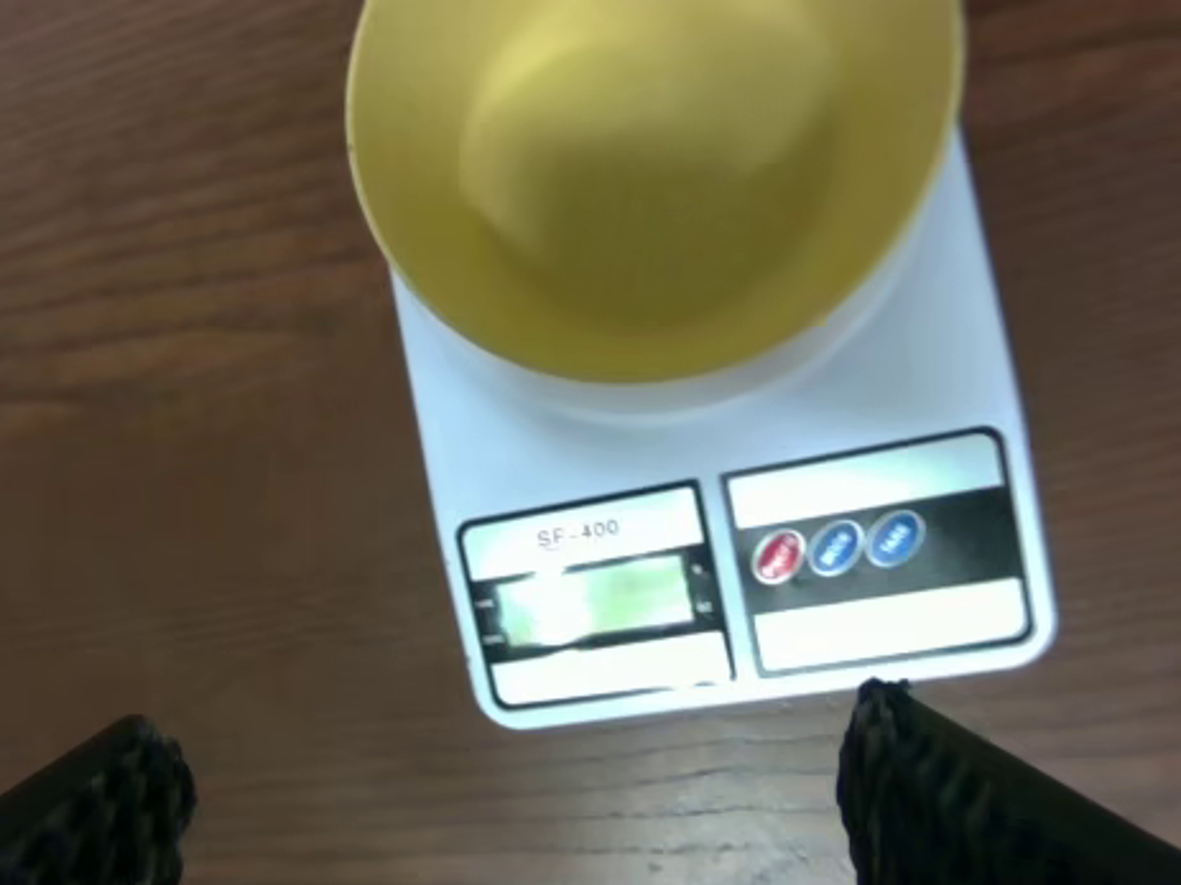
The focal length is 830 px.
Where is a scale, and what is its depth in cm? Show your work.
Pixel: (746, 534)
Opposite edges: (437, 522), (1019, 398)
Size in pixels = √((1019 − 437)² + (522 − 398)²) = 595 px
Physical size ≈ 15.1 cm
Depth = focal length × physical size / size in pixels = 830 × 15.1 / 595 = 21.1 cm
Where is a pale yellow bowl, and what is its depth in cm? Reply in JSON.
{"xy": [644, 164], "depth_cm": 19.7}
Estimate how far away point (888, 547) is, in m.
0.209
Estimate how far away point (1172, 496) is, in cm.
21.1
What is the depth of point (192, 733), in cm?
27.2
